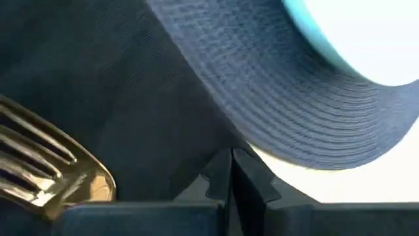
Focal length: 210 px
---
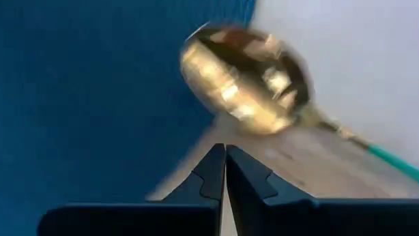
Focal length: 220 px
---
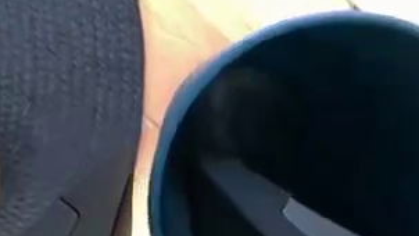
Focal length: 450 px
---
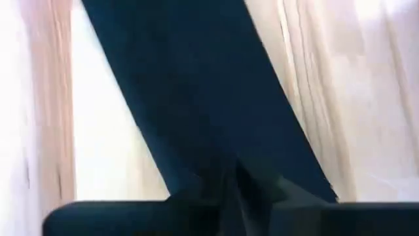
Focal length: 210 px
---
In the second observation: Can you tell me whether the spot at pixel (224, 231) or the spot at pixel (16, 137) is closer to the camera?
spot at pixel (224, 231)

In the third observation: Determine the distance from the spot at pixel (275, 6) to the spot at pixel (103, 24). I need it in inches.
2.9

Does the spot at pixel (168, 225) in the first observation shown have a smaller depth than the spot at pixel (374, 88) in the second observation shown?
yes

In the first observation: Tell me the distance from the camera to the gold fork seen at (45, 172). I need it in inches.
3.0

